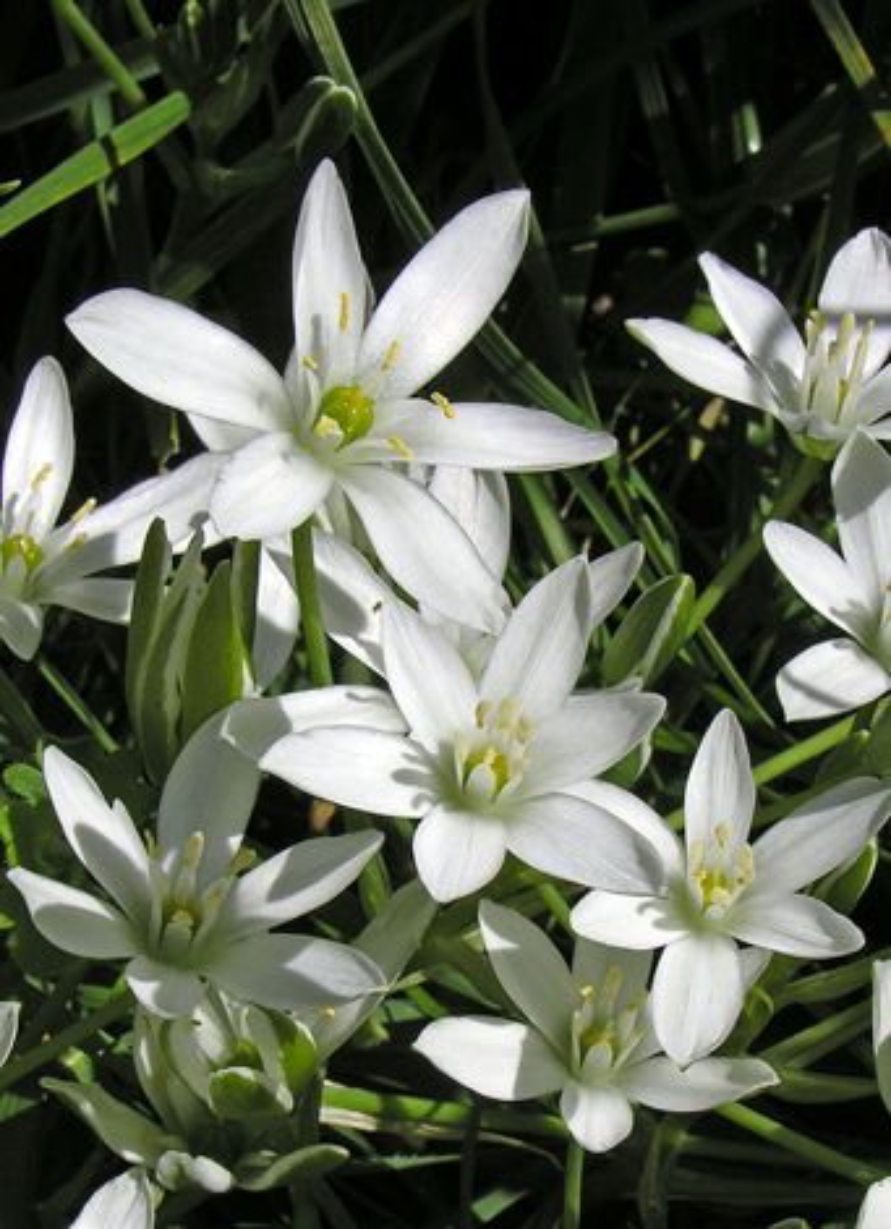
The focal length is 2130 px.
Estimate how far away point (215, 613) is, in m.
0.153
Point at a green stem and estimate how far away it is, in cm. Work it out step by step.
Location: (753, 542)
Opposite edges: (688, 636), (819, 461)
Size in pixels = sqrt((819 - 688)**2 + (636 - 461)**2) = 219 px
Actual size ~ 1.8 cm
Depth = focal length * actual size / size in pixels = 2130 * 1.8 / 219 = 17.5 cm
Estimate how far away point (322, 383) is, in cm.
16.1
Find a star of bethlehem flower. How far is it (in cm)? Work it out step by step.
Location: (351, 393)
Opposite edges: (84, 304), (607, 456)
Size in pixels = sqrt((607 - 84)**2 + (456 - 304)**2) = 545 px
Actual size ~ 4.0 cm
Depth = focal length * actual size / size in pixels = 2130 * 4.0 / 545 = 15.6 cm
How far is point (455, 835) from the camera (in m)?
0.148
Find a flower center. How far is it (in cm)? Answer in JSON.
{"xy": [834, 367], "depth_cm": 17.7}
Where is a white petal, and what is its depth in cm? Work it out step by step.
Location: (181, 359)
Opposite edges: (79, 307), (291, 414)
Size in pixels = sqrt((291 - 79)**2 + (414 - 307)**2) = 237 px
Actual size ~ 1.7 cm
Depth = focal length * actual size / size in pixels = 2130 * 1.7 / 237 = 15.3 cm
